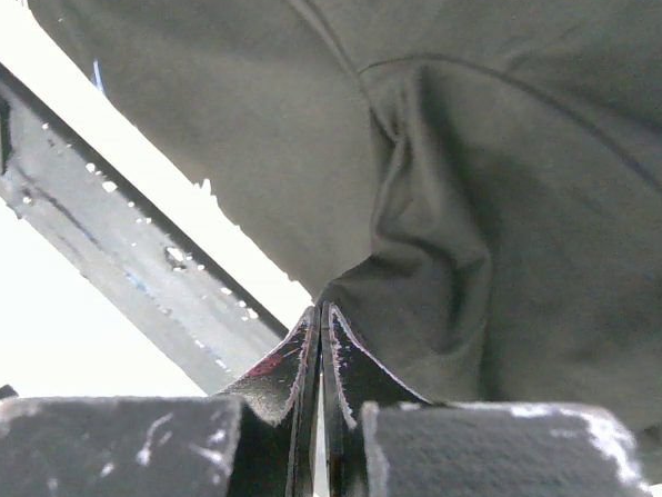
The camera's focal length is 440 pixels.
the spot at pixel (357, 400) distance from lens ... 7 centimetres
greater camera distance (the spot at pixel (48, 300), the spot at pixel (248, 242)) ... the spot at pixel (48, 300)
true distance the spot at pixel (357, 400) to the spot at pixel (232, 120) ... 16 centimetres
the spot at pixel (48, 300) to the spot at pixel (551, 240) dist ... 44 centimetres
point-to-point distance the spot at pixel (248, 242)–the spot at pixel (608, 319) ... 18 centimetres
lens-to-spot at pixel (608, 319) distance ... 16 centimetres
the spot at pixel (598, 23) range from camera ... 12 centimetres
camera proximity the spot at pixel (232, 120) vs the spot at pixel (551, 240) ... the spot at pixel (551, 240)
